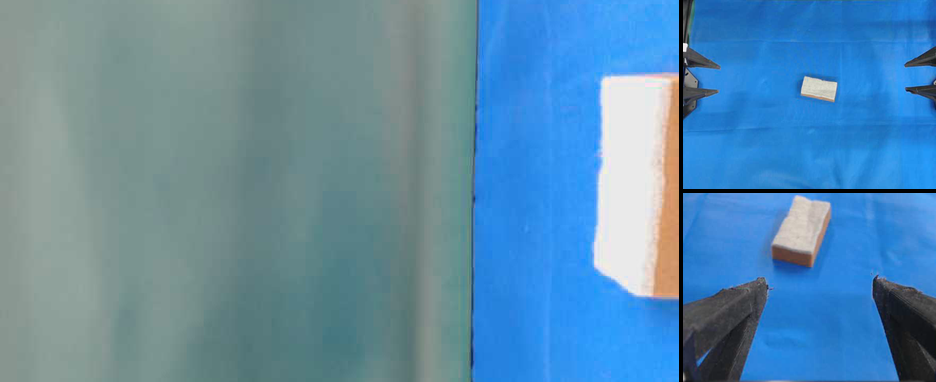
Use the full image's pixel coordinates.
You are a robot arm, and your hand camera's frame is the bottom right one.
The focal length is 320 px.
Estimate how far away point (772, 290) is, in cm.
40.0
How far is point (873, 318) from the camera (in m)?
0.384
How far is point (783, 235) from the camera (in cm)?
42.4
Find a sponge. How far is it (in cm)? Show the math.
Location: (802, 229)
Endpoints: (782, 223), (822, 238)
Span in the image = sqrt((822 - 782)^2 + (238 - 223)^2) = 43 px
Physical span ≈ 6.1 cm
Distance from the camera = focal length * physical span / span in the image = 320 * 6.1 / 43 = 45.4 cm
